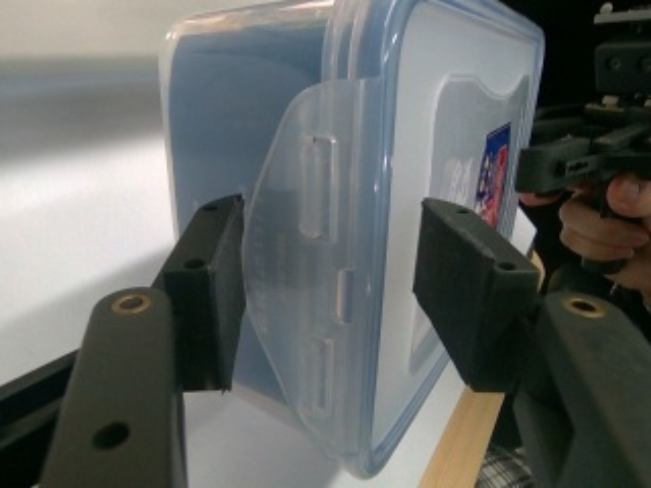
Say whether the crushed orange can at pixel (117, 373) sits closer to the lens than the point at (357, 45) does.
not found
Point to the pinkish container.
no pinkish container visible
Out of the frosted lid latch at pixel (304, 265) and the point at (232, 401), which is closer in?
frosted lid latch at pixel (304, 265)
